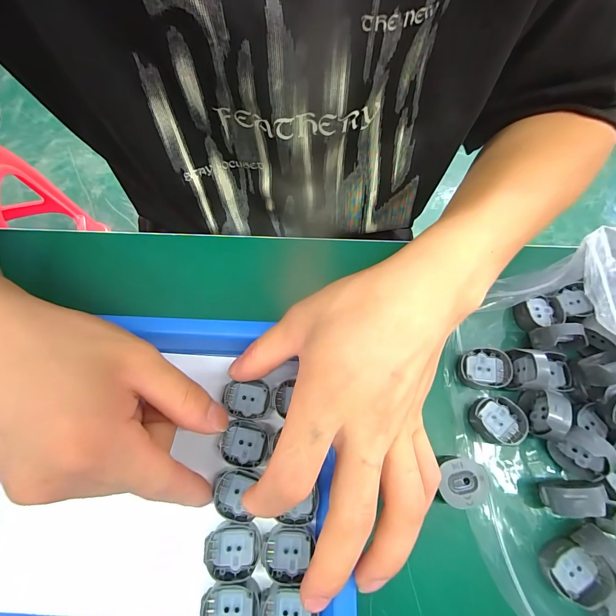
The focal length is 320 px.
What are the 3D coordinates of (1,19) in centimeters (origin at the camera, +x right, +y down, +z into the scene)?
(-15.7, -14.7, 16.1)

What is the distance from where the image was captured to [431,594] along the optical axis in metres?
0.17

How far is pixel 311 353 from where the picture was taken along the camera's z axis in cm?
14.6

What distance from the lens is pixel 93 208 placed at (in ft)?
3.53

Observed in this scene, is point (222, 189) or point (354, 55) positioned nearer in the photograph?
point (354, 55)

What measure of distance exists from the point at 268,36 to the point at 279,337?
0.501ft

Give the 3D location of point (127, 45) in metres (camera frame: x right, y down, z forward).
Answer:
(-0.096, -0.139, 0.169)

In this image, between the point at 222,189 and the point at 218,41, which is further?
the point at 222,189

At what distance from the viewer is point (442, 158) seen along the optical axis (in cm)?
23.9

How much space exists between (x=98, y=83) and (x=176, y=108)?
4.3cm

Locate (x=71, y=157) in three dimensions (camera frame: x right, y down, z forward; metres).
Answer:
(-0.856, -0.540, 1.137)

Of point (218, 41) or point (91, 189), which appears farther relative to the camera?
point (91, 189)

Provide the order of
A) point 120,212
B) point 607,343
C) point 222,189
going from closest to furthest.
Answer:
point 607,343, point 222,189, point 120,212

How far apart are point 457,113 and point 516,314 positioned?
14.0 cm

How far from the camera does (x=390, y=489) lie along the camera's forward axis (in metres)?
0.14

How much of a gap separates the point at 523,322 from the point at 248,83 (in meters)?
0.23

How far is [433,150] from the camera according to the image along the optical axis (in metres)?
0.23

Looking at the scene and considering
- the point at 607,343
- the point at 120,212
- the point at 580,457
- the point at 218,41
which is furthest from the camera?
the point at 120,212

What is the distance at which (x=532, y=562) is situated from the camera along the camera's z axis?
18.1 cm

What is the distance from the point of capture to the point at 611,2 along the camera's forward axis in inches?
7.02

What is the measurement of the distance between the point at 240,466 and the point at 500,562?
15.0 cm

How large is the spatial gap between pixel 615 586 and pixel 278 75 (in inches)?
12.57

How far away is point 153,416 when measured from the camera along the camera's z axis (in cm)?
15.1
